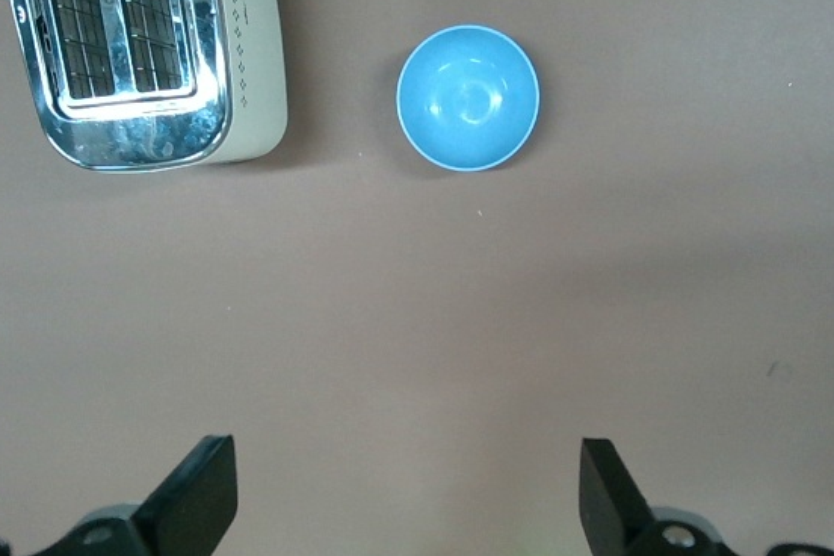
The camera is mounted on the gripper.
Question: Ignore everything else; how wide is the blue bowl in metres? Round it.
Answer: approx. 0.14 metres

